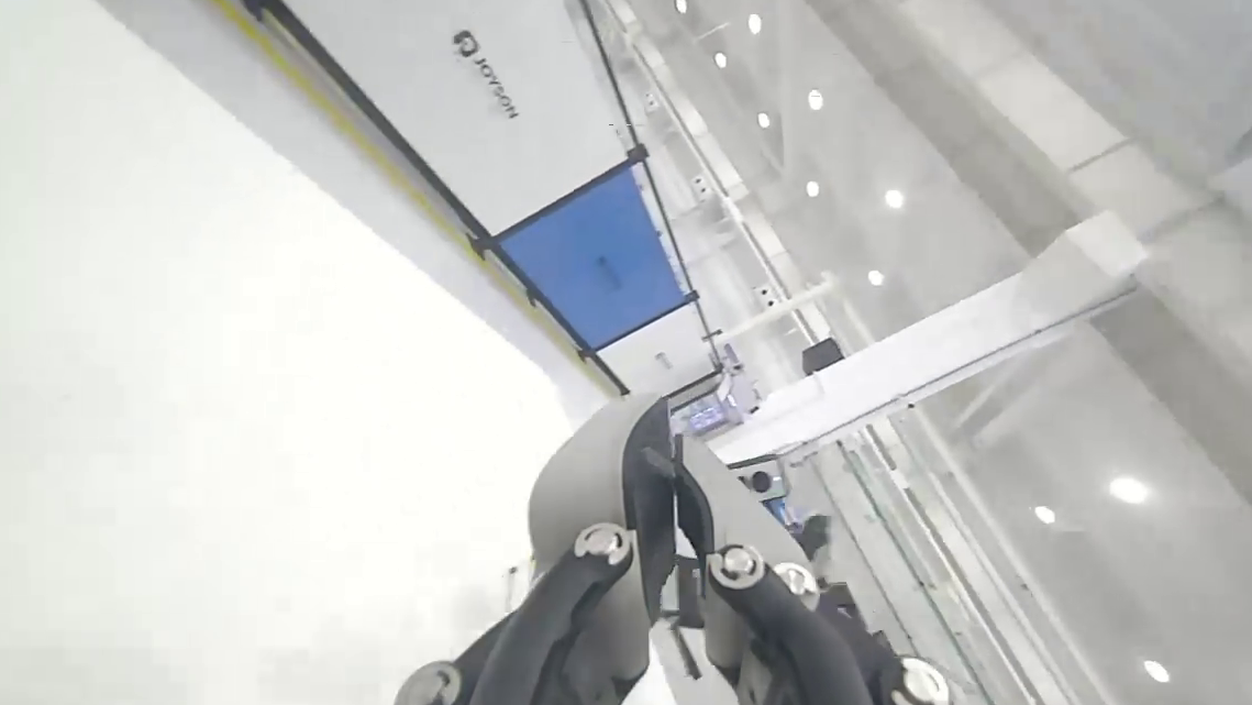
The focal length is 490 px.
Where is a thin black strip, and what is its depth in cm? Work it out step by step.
Location: (638, 153)
Opposite edges: (493, 241), (645, 150)
Size in pixels = √((645 - 493)² + (241 - 150)²) = 177 px
True size ≈ 73.9 cm
Distance = focal length · true size / size in pixels = 490 · 73.9 / 177 = 204.6 cm
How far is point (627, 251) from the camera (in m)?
2.336
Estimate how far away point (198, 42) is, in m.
1.163
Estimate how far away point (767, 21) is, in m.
4.417
